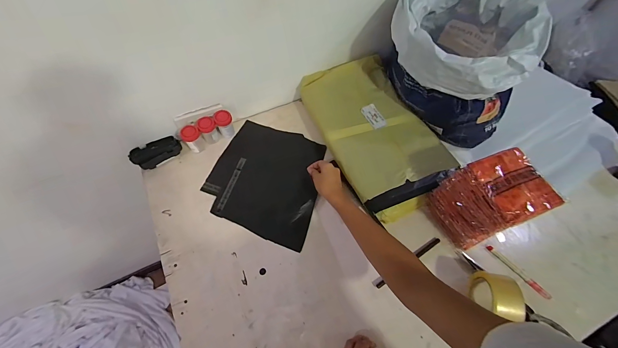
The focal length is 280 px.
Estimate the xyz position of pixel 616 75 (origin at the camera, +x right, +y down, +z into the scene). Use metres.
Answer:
(1.315, -0.421, 1.179)

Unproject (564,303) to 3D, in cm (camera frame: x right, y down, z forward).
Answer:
(51.5, 26.1, 55.5)

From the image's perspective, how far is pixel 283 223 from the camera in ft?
2.103

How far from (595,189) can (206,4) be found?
1.057m

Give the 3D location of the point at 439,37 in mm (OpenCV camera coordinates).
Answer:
(381, -401, 809)

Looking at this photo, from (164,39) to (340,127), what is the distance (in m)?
0.468

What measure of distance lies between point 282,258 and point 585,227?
710mm

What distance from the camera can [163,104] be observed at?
696 mm

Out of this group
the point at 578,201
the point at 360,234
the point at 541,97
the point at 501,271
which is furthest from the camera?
the point at 541,97

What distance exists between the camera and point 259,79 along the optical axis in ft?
2.451

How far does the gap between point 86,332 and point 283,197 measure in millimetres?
1172

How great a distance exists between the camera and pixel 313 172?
65.4 cm

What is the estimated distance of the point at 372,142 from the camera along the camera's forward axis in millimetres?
684

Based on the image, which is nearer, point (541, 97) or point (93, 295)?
point (541, 97)

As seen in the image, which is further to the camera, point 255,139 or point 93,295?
point 93,295

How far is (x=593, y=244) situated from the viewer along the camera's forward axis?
24.60 inches

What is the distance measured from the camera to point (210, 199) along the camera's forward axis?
668 millimetres

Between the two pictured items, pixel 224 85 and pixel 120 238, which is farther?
pixel 120 238

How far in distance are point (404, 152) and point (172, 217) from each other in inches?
22.57

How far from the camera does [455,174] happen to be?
539mm

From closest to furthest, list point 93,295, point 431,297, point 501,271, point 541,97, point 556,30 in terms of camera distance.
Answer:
point 431,297
point 501,271
point 541,97
point 556,30
point 93,295

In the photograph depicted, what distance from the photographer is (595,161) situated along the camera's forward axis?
0.723 meters

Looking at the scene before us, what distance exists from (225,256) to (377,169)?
395 mm
